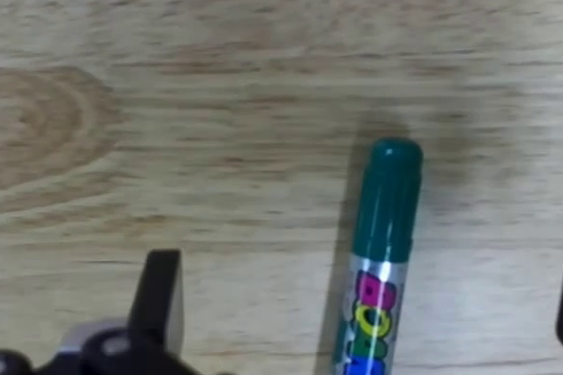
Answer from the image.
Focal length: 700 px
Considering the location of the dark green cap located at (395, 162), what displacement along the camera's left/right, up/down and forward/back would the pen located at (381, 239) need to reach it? Right by 0.3 centimetres / up by 2.1 centimetres / back by 0.3 centimetres.
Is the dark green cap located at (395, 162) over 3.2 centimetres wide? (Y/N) N.
